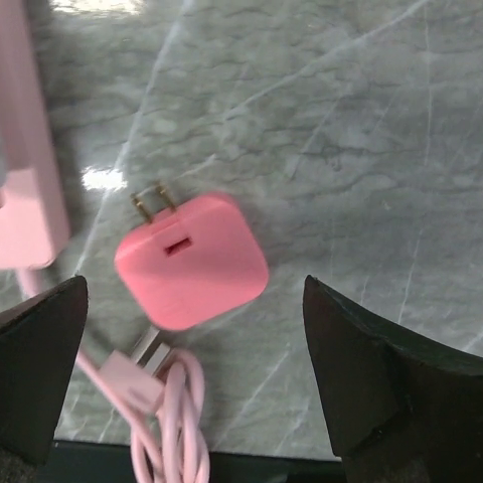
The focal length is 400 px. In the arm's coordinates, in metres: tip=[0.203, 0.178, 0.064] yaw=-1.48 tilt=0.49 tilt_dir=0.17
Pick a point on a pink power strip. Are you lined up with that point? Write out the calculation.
Pink power strip: pixel (8, 201)
Where the gripper would land: (199, 248)
Error right in the picture ≈ -0.078 m
Error up in the picture ≈ 0.026 m
Picture right, in the arm's axes = (cos(yaw), sin(yaw)) = (cos(-1.48), sin(-1.48)) = (0.091, -0.996)
Picture up, in the arm's axes = (-sin(yaw), cos(yaw)) = (0.996, 0.091)
Move = error right · picture right + error up · picture up = -0.078 · (0.091, -0.996) + 0.026 · (0.996, 0.091) = (0.019, 0.080) m
New position = tip + move = (0.203, 0.178) + (0.019, 0.080) = (0.222, 0.258) m
Length of the move = √(0.019² + 0.080²) = 0.082 m
Lined up (within 0.02 m)? 0.082 ≥ 0.02, so no
